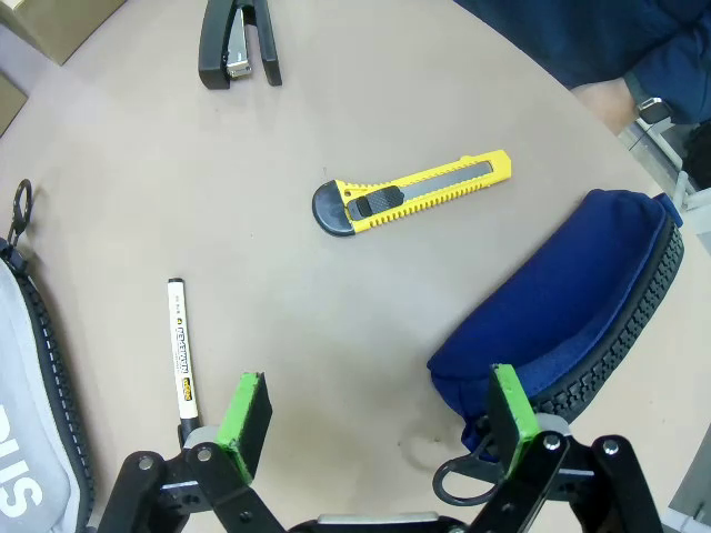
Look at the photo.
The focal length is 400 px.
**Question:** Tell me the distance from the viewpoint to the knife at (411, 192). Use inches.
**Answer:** 10.3 inches

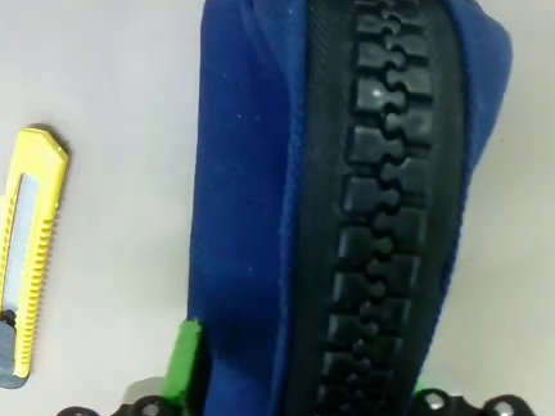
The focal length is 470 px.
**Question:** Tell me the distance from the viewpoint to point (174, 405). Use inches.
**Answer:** 3.9 inches

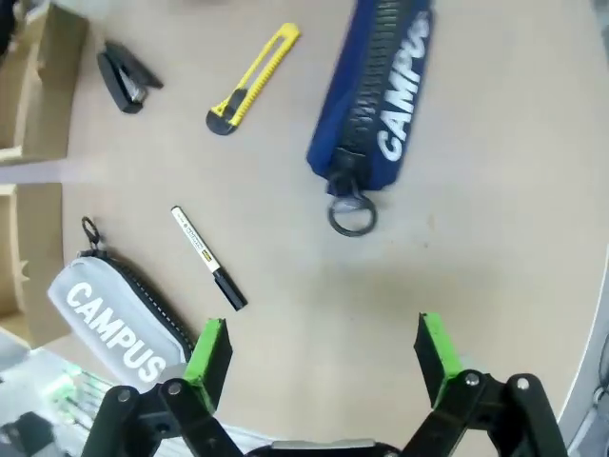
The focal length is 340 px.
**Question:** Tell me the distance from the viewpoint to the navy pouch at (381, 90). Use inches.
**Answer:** 9.1 inches

